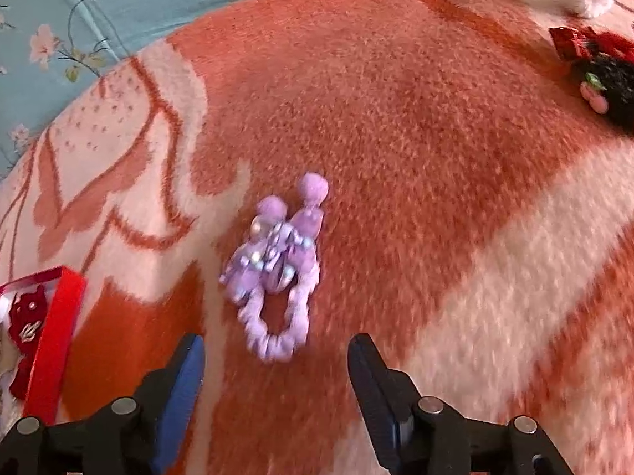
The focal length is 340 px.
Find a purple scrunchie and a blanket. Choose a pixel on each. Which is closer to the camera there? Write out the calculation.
Purple scrunchie: pixel (275, 274), depth ≈ 16.4 cm
Blanket: pixel (461, 159), depth ≈ 14.4 cm
Compare the depths: 14.4 < 16.4
Answer: blanket
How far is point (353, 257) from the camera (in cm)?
15.6
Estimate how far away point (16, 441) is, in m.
0.055
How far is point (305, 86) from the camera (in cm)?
24.2
